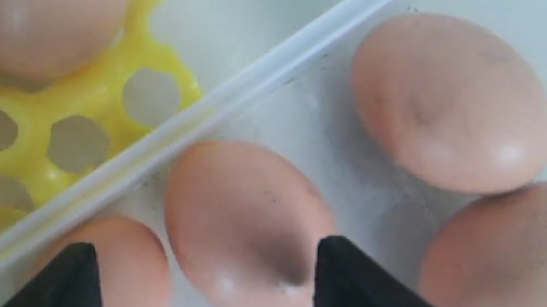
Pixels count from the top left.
Which way is the brown egg at (452, 101) from the fingertips, left or right, and how far (centimeters)? Tell me briefly. Approximately 6.3 cm to the right.
Depth reading at the brown egg at (452, 101) (centimeters)? Tell me briefly. Roughly 13.5 cm.
